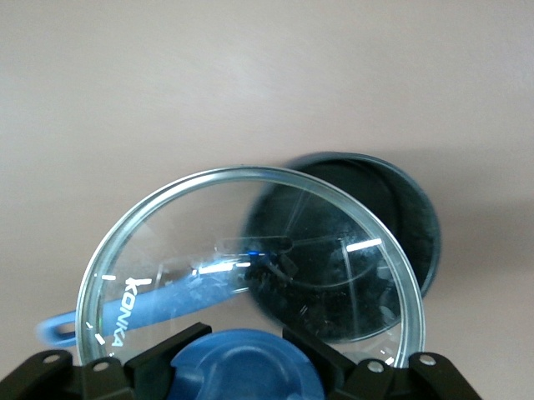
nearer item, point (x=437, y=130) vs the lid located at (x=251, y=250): lid located at (x=251, y=250)
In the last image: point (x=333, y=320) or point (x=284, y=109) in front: point (x=333, y=320)
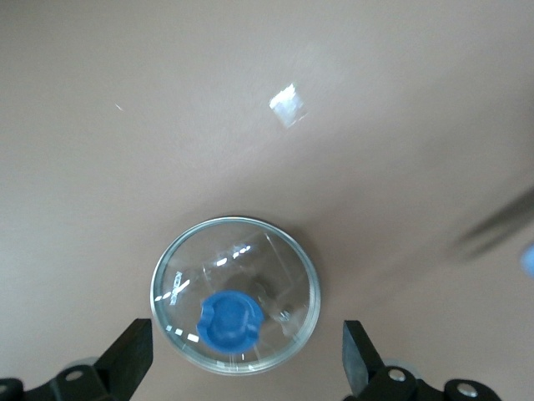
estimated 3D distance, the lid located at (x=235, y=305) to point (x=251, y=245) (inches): 2.6
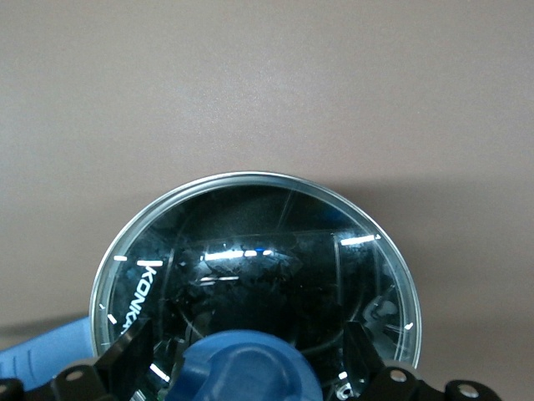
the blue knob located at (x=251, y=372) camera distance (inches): 4.8
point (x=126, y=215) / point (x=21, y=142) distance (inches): 3.8
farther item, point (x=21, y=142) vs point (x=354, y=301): point (x=21, y=142)
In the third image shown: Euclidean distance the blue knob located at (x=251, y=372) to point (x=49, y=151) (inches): 9.0
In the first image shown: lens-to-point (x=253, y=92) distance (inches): 12.5
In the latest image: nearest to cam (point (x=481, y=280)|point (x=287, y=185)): point (x=287, y=185)
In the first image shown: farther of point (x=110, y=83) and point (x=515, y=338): point (x=515, y=338)
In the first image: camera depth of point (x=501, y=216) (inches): 13.7
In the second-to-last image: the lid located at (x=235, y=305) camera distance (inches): 10.8
